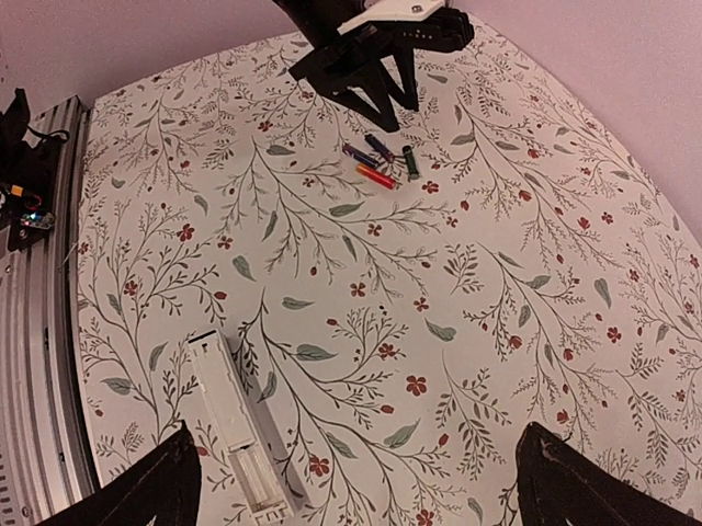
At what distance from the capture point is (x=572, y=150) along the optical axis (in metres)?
0.41

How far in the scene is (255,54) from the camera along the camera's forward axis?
507 mm

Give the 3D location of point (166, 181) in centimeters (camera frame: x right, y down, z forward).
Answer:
(-20.8, -8.8, 37.7)

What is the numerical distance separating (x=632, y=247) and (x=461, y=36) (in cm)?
30.3

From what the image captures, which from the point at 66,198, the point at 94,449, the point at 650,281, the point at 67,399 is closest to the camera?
the point at 94,449

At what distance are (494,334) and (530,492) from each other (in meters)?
0.23

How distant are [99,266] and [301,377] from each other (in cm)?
24.0

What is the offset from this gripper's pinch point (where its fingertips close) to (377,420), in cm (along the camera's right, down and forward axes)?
(1.8, 6.7, 16.8)

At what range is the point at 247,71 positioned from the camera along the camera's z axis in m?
0.48

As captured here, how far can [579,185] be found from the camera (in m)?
0.38

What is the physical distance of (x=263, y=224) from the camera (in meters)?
0.35

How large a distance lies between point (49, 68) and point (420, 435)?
28.99 inches

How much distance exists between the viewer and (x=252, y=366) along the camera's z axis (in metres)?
0.28

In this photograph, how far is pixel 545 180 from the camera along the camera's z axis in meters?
0.38

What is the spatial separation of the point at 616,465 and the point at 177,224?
0.47 m

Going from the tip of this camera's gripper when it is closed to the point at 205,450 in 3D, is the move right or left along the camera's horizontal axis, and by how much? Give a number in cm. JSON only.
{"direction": "left", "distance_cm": 11.4}

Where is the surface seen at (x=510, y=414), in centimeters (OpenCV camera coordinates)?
(12.5, 12.2, 26.1)

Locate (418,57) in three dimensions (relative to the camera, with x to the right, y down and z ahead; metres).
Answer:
(0.099, -0.303, 0.499)

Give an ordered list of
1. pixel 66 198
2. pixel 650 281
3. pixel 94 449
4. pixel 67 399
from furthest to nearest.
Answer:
pixel 66 198 > pixel 650 281 > pixel 67 399 > pixel 94 449

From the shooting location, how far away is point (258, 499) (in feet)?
0.72

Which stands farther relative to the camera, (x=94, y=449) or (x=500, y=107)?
(x=500, y=107)

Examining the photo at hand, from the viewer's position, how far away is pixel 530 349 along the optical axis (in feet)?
0.94

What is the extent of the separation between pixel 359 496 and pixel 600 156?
47.9 cm

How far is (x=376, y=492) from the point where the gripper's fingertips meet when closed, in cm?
18.3

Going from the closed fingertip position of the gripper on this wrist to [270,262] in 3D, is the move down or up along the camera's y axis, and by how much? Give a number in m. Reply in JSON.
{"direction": "up", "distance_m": 0.050}

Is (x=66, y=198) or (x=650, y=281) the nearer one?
(x=650, y=281)

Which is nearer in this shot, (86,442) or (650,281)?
(86,442)
